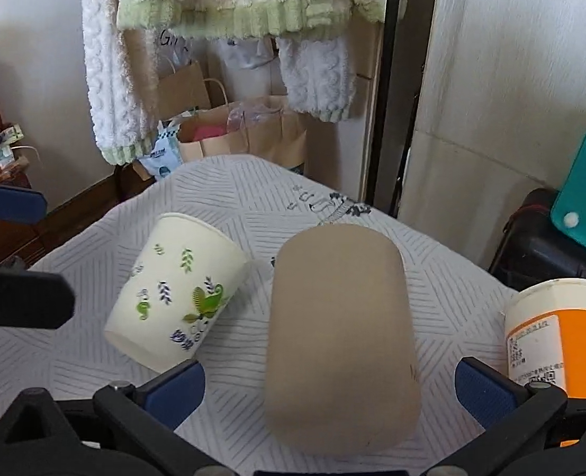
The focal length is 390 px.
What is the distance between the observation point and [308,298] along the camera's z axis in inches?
7.16

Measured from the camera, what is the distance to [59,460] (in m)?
0.051

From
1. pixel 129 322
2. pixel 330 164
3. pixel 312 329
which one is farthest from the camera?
pixel 330 164

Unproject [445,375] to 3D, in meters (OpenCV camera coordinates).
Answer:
(0.093, 0.084, 0.219)

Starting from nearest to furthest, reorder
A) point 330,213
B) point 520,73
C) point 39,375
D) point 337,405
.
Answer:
point 337,405 → point 39,375 → point 330,213 → point 520,73

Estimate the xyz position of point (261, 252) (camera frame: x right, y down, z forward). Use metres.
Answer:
(-0.024, 0.011, 0.294)

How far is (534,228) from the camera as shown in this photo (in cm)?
56.6

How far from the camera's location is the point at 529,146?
65.2 cm

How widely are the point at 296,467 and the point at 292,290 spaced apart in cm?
9.5

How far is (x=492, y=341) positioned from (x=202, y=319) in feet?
0.612

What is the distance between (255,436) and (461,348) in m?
0.140

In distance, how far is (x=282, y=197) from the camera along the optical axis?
0.335 meters

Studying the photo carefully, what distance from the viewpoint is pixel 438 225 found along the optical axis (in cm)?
91.1

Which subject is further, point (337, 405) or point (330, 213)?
point (330, 213)

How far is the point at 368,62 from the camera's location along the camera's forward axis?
892mm

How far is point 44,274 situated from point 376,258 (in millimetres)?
148

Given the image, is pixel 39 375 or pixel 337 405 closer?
pixel 337 405

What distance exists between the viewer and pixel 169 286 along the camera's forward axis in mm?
205

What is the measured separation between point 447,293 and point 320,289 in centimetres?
12.7

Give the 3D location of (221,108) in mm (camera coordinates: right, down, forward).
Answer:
(-198, -355, 1026)

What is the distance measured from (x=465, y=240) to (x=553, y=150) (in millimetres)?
327

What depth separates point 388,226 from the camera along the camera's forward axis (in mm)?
309
